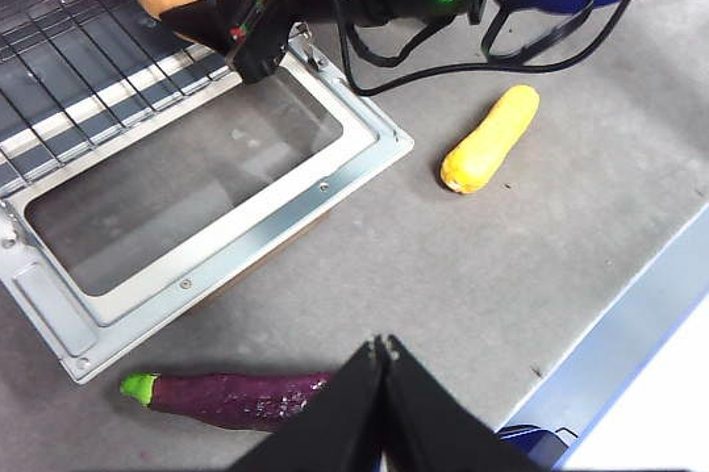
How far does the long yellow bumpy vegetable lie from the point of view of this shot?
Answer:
It's about 491 mm away.
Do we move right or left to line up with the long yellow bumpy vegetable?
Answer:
Right for the long yellow bumpy vegetable.
